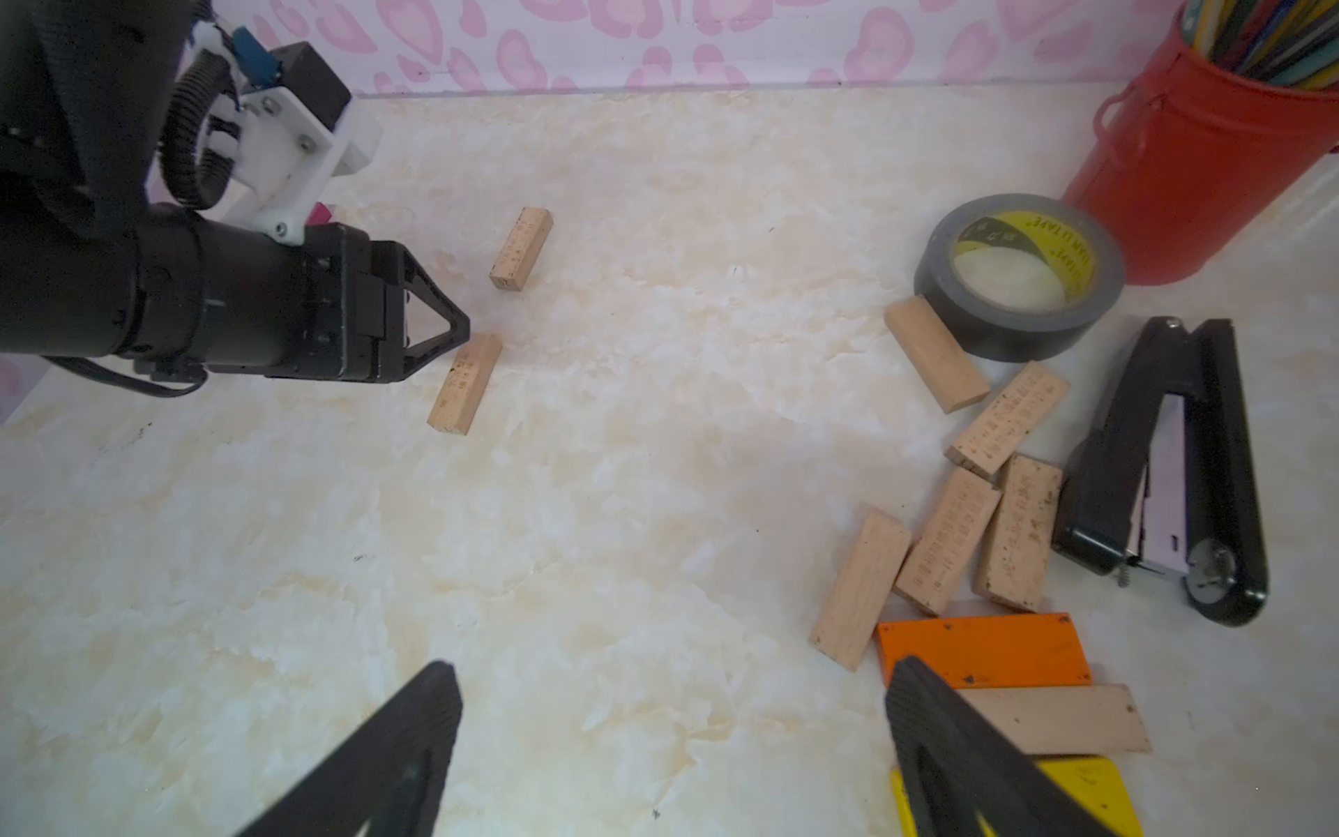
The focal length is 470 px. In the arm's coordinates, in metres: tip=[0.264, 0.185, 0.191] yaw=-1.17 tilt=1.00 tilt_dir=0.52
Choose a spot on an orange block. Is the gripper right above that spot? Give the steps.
Orange block: pixel (987, 652)
Where the gripper would land: (725, 701)
Offset right in the image ≈ 0.128 m
Offset up in the image ≈ 0.020 m
Image right, in the arm's axes = (cos(yaw), sin(yaw)) = (cos(-1.17), sin(-1.17)) = (0.390, -0.921)
Image up, in the arm's axes = (-sin(yaw), cos(yaw)) = (0.921, 0.390)
Move = offset right * image right + offset up * image up = 0.128 * (0.390, -0.921) + 0.020 * (0.921, 0.390) = (0.068, -0.110) m
New position = tip + move = (0.264, 0.185) + (0.068, -0.110) = (0.332, 0.075) m
Distance to move = sqrt(0.068^2 + (-0.110)^2) = 0.129 m
Lined up (within 0.02 m)? 0.129 >= 0.02, so no
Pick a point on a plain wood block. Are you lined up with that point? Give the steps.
Plain wood block: pixel (955, 381)
Where the gripper would land: (725, 701)
Offset right in the image ≈ 0.150 m
Offset up in the image ≈ 0.160 m
Image right, in the arm's axes = (cos(yaw), sin(yaw)) = (cos(-1.17), sin(-1.17)) = (0.390, -0.921)
Image up, in the arm's axes = (-sin(yaw), cos(yaw)) = (0.921, 0.390)
Move = offset right * image right + offset up * image up = 0.150 * (0.390, -0.921) + 0.160 * (0.921, 0.390) = (0.206, -0.076) m
New position = tip + move = (0.264, 0.185) + (0.206, -0.076) = (0.470, 0.109) m
Distance to move = sqrt(0.206^2 + (-0.076)^2) = 0.220 m
Lined up (within 0.02 m)? 0.220 >= 0.02, so no
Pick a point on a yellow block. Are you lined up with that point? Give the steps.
Yellow block: pixel (1085, 777)
Where the gripper would land: (725, 701)
Offset right in the image ≈ 0.151 m
Offset up in the image ≈ -0.025 m
Image right, in the arm's axes = (cos(yaw), sin(yaw)) = (cos(-1.17), sin(-1.17)) = (0.390, -0.921)
Image up, in the arm's axes = (-sin(yaw), cos(yaw)) = (0.921, 0.390)
Move = offset right * image right + offset up * image up = 0.151 * (0.390, -0.921) + (-0.025) * (0.921, 0.390) = (0.036, -0.149) m
New position = tip + move = (0.264, 0.185) + (0.036, -0.149) = (0.300, 0.036) m
Distance to move = sqrt(0.036^2 + (-0.149)^2) = 0.153 m
Lined up (within 0.02 m)? 0.153 >= 0.02, so no
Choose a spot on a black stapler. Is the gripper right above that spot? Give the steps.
Black stapler: pixel (1160, 510)
Where the gripper would land: (725, 701)
Offset right in the image ≈ 0.220 m
Offset up in the image ≈ 0.078 m
Image right, in the arm's axes = (cos(yaw), sin(yaw)) = (cos(-1.17), sin(-1.17)) = (0.390, -0.921)
Image up, in the arm's axes = (-sin(yaw), cos(yaw)) = (0.921, 0.390)
Move = offset right * image right + offset up * image up = 0.220 * (0.390, -0.921) + 0.078 * (0.921, 0.390) = (0.158, -0.172) m
New position = tip + move = (0.264, 0.185) + (0.158, -0.172) = (0.422, 0.013) m
Distance to move = sqrt(0.158^2 + (-0.172)^2) = 0.234 m
Lined up (within 0.02 m)? 0.234 >= 0.02, so no
